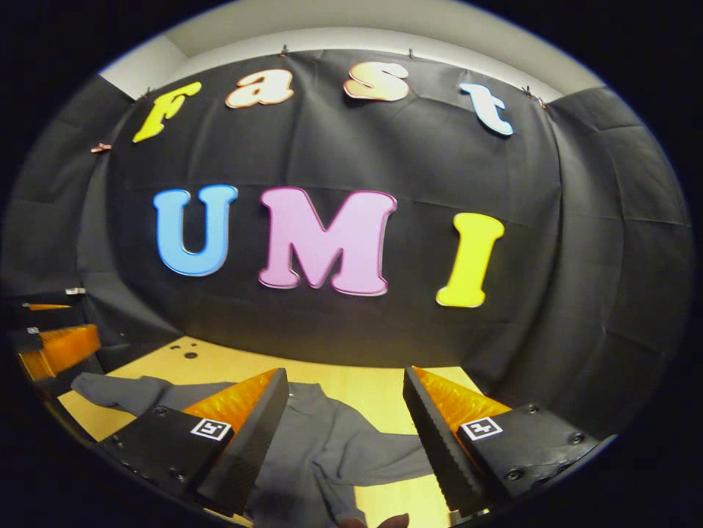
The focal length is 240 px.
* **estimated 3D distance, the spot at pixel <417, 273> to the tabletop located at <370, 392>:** 41.4 cm.
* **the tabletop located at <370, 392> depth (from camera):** 58.8 cm.
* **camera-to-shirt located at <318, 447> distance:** 33.6 cm.
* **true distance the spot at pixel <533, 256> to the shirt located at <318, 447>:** 86.3 cm.
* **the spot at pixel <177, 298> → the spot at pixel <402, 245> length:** 78.8 cm.
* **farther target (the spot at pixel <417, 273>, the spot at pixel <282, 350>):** The spot at pixel <282, 350>.
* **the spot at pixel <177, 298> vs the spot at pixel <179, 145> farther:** The spot at pixel <177, 298>.
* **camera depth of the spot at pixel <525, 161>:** 58.7 cm.
